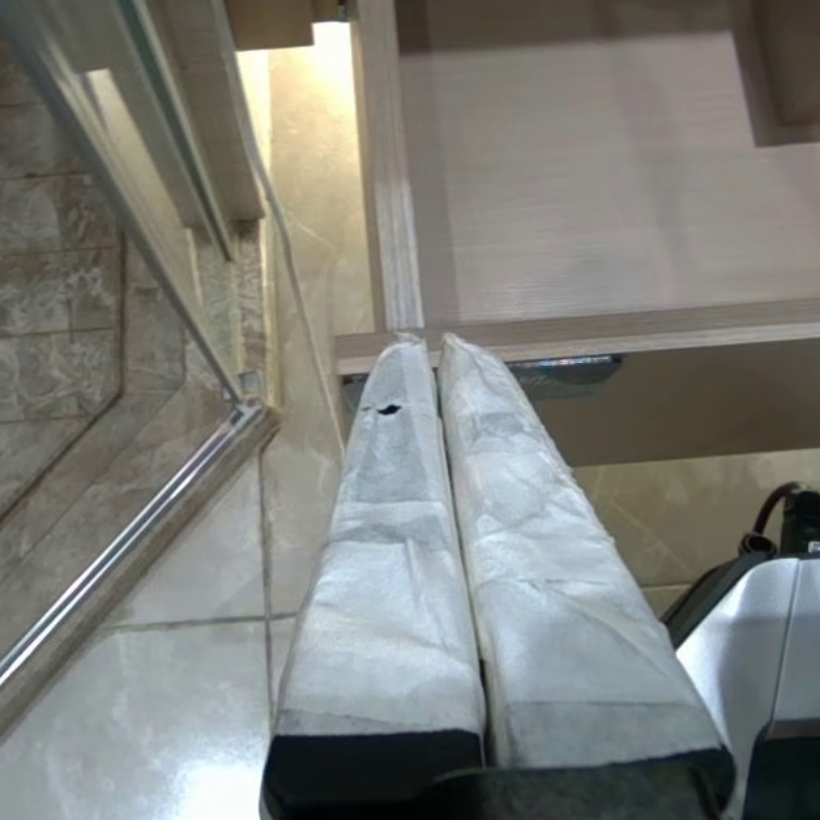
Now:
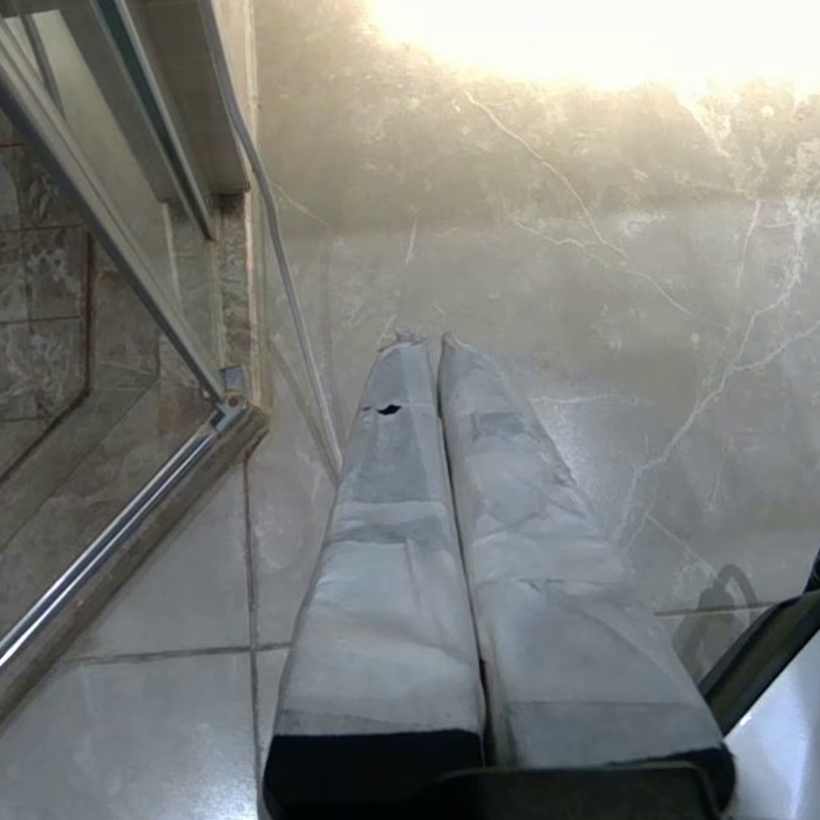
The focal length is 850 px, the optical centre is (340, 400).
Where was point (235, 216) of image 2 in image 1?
[252, 240]
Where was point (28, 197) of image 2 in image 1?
[67, 222]
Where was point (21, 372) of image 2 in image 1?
[63, 376]
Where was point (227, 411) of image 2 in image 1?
[245, 411]
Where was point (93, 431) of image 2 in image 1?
[127, 428]
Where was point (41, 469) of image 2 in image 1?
[81, 461]
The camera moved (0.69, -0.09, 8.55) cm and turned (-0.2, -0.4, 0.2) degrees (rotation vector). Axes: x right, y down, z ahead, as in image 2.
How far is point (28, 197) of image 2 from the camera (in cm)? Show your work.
Match in image 1: (67, 222)
Lens distortion: small
With the camera's turn undone = (67, 222) rotated by (0.2, 0.4, -0.2) degrees = (73, 220)
Parallax in x = 73 - 28 = 45 px
Pixels from centre = 73 - 340 = -267 px
Depth = (focal length · move right - pixels from centre · move ahead) / parallax = (850 · 0.69 - (-267) · 8.55) / 45 = (586.5 - (-2282.85)) / 45 = 2869.35 / 45 = 63.8 cm
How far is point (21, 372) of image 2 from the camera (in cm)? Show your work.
Match in image 1: (63, 376)
Lens distortion: small
With the camera's turn undone = (63, 376) rotated by (0.2, 0.4, -0.2) degrees = (69, 374)
Parallax in x = 69 - 21 = 48 px
Pixels from centre = 69 - 340 = -271 px
Depth = (focal length · move right - pixels from centre · move ahead) / parallax = (850 · 0.69 - (-271) · 8.55) / 48 = (586.5 - (-2317.05)) / 48 = 2903.55 / 48 = 60.5 cm
